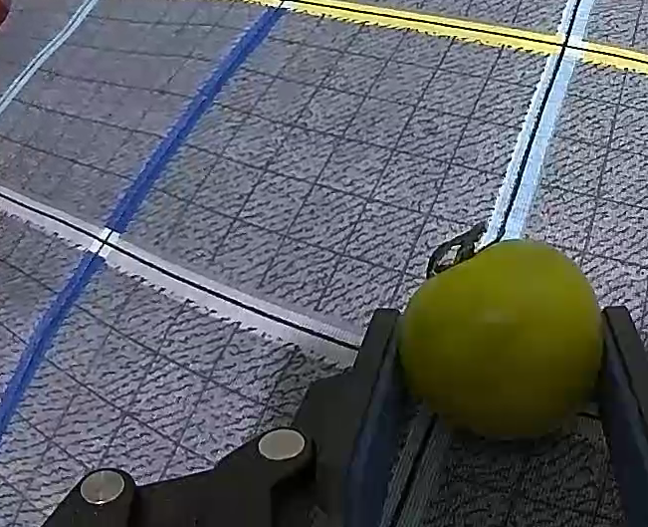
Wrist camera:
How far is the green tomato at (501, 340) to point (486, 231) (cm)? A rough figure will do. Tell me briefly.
About 5 centimetres apart.
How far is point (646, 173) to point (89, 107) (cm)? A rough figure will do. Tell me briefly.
About 19 centimetres apart.
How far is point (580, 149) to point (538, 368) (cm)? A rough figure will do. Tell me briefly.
About 8 centimetres apart.
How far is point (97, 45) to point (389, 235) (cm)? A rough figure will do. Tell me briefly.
About 16 centimetres apart.
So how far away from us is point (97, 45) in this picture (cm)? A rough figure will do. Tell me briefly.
23 centimetres or so.
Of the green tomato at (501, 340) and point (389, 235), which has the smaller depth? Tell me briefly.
That would be the green tomato at (501, 340).
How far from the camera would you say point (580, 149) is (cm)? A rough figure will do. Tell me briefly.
Close to 15 centimetres.
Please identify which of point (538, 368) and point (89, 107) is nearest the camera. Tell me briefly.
Point (538, 368) is in front.
